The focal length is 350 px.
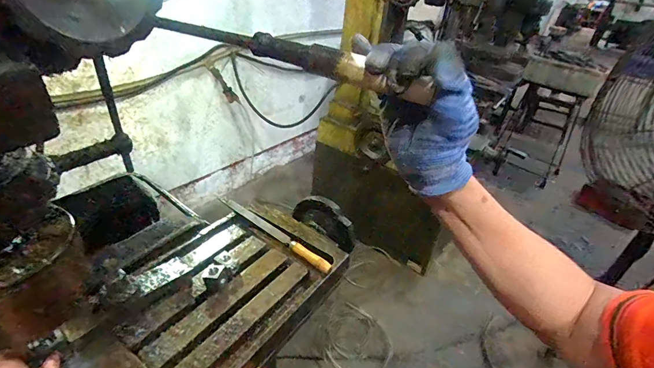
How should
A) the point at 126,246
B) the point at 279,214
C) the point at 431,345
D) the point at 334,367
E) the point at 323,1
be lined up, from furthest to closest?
the point at 323,1, the point at 431,345, the point at 334,367, the point at 279,214, the point at 126,246

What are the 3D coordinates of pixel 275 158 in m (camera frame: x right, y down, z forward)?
(-0.373, -0.180, 2.535)

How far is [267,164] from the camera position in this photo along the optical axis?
2430 millimetres

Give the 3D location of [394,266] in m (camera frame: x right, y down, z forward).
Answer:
(0.342, 0.420, 1.820)

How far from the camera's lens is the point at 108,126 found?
1.43m

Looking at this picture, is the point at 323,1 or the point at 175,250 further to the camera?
the point at 323,1

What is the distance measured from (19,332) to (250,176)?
1.95m

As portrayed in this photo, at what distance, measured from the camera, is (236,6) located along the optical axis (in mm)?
1750

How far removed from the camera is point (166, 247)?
59.1 cm

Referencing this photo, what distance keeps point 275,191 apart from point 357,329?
4.058ft

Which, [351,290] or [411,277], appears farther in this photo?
[411,277]

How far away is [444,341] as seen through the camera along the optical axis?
1503 mm

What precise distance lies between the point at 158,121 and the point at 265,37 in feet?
5.15

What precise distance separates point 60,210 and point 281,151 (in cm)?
220.4

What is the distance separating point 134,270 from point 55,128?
0.997 ft

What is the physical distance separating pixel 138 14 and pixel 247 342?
412mm

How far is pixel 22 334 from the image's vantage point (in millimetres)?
375

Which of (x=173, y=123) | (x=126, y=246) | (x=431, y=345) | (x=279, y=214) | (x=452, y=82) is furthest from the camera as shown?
(x=173, y=123)

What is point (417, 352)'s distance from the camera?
1.47 meters

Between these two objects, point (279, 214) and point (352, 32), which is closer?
point (279, 214)

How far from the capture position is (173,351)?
0.44 meters

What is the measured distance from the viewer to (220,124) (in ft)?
6.55

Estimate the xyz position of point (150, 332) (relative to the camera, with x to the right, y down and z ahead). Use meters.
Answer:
(-0.234, 0.197, 0.465)
